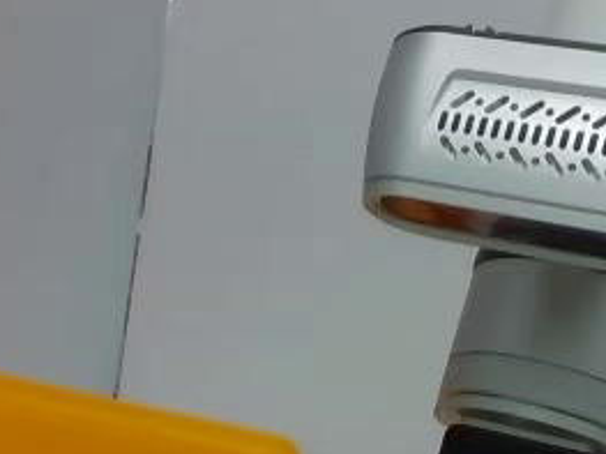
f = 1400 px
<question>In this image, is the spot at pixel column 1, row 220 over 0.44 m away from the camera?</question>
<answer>yes</answer>
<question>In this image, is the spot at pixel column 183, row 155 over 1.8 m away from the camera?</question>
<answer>no</answer>
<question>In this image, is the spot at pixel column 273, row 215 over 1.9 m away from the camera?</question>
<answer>no</answer>
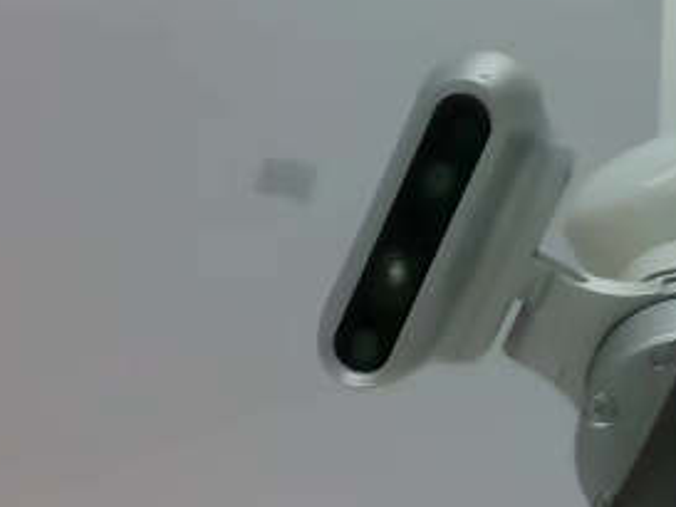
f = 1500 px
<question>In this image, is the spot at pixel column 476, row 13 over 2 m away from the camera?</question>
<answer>no</answer>
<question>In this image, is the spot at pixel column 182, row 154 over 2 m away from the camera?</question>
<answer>no</answer>
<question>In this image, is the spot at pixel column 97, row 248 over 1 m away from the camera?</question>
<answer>no</answer>
